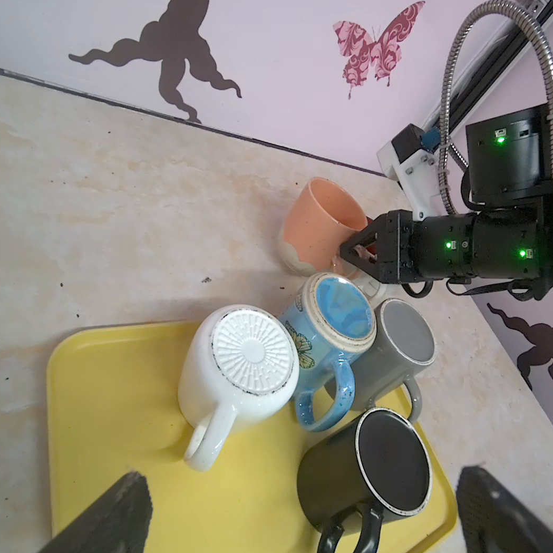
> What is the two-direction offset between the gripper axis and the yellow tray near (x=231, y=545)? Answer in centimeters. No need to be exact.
6 centimeters to the left, 21 centimeters down
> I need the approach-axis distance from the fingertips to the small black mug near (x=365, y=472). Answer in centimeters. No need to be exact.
Roughly 12 centimeters
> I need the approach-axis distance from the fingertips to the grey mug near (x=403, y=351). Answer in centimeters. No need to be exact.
Roughly 22 centimeters
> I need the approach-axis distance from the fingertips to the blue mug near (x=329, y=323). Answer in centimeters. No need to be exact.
Roughly 21 centimeters
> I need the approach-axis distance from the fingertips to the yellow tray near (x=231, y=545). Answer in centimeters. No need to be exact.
Roughly 11 centimeters
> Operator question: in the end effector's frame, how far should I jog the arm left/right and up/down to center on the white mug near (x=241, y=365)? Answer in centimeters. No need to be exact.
4 centimeters to the left, 8 centimeters down
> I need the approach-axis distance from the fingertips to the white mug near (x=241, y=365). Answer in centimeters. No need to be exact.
Roughly 16 centimeters
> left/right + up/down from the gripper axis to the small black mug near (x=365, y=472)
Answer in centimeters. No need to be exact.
5 centimeters to the right, 15 centimeters down
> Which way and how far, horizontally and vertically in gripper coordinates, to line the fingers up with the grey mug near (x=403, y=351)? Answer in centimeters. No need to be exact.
10 centimeters to the right, 12 centimeters down
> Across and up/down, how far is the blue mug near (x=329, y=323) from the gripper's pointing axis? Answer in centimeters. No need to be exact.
3 centimeters to the right, 8 centimeters down
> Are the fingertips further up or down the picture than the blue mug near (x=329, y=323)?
Down
